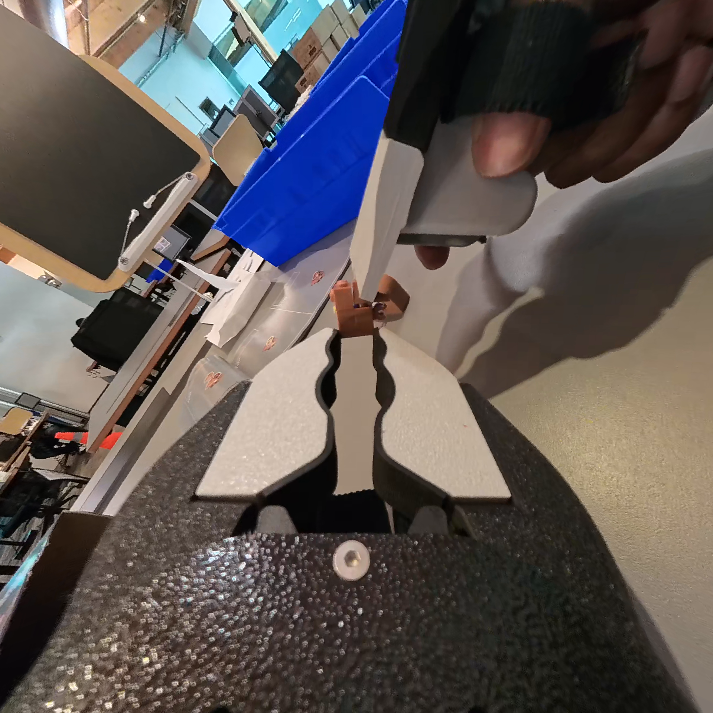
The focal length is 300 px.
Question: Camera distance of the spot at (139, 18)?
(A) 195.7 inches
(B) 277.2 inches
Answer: (A)

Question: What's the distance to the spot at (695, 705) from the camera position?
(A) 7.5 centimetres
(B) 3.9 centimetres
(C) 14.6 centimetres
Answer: (A)

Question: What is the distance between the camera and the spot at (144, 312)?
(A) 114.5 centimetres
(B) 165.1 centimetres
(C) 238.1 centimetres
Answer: (C)

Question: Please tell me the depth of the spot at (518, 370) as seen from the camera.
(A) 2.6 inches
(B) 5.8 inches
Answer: (B)

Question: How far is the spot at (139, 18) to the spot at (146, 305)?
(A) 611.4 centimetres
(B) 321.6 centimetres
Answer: (A)

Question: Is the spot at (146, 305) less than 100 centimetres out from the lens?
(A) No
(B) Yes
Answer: (A)

